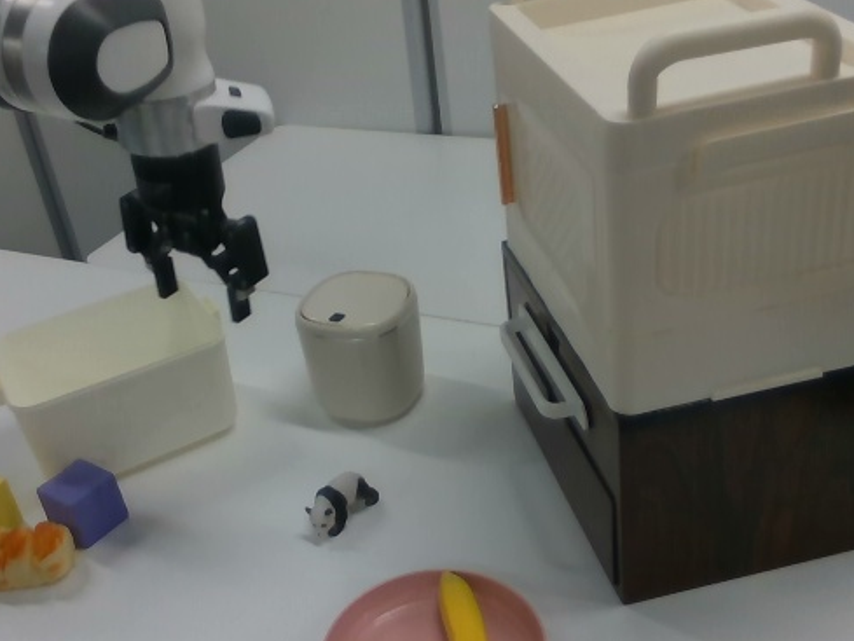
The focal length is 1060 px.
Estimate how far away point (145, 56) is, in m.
0.780
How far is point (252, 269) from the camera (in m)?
0.941
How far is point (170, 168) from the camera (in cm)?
88.3
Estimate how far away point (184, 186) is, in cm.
89.4
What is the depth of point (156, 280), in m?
1.006
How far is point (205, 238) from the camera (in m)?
0.934
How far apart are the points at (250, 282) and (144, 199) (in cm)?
11.4
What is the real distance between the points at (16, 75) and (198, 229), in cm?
21.7
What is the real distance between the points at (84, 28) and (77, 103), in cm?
5.3
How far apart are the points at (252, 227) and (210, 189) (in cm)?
4.8
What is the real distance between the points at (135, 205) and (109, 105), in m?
0.201
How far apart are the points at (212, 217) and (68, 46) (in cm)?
21.7
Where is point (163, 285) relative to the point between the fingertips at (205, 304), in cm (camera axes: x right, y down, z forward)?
-4.2, -1.9, 0.9
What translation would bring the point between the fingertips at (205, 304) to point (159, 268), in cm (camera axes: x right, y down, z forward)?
-4.3, -3.5, -0.2
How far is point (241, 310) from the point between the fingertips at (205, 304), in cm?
5.6
